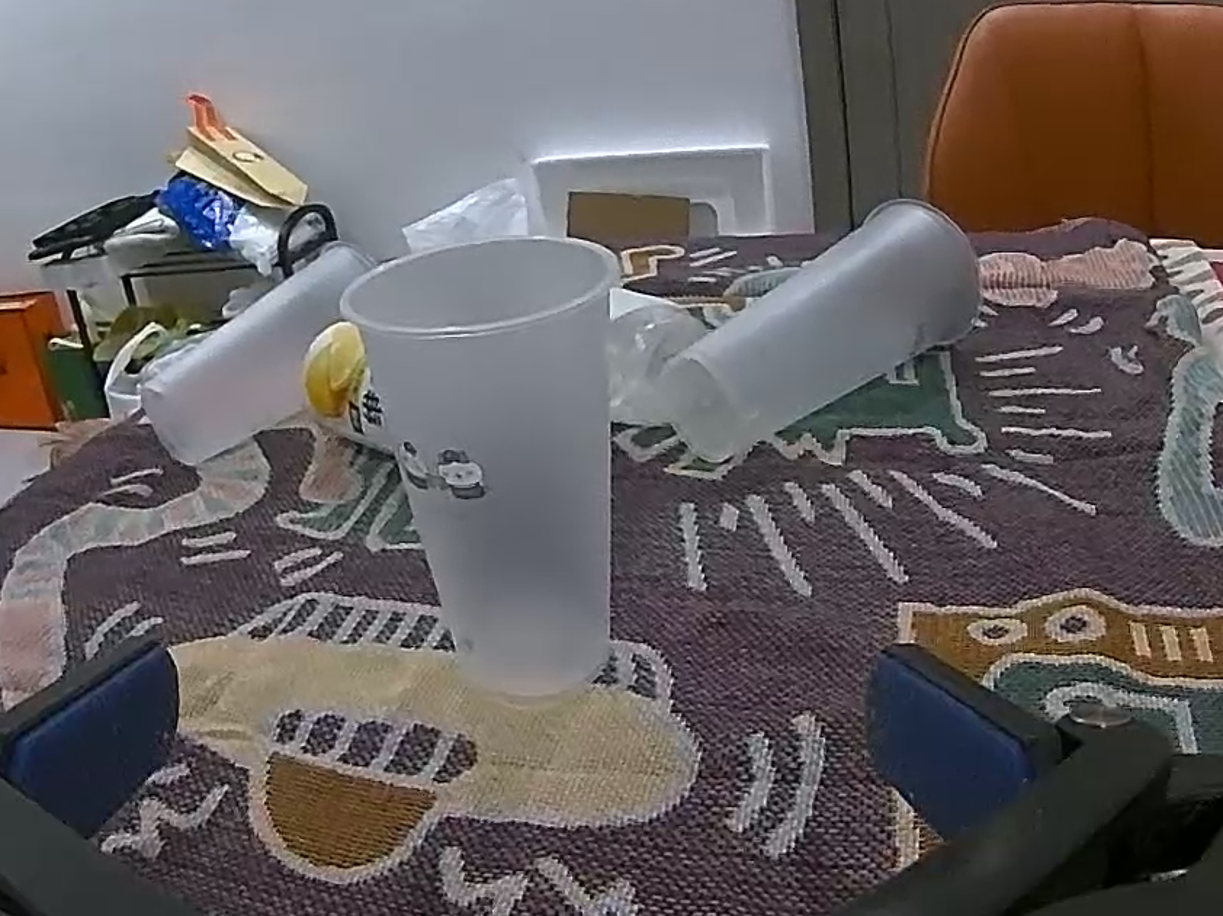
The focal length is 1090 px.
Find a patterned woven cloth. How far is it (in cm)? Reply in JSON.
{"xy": [1058, 503], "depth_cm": 41.4}
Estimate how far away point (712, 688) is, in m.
0.358
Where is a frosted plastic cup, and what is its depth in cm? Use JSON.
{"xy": [484, 338], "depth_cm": 30.0}
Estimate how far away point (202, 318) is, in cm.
227.7
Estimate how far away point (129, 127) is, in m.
2.319
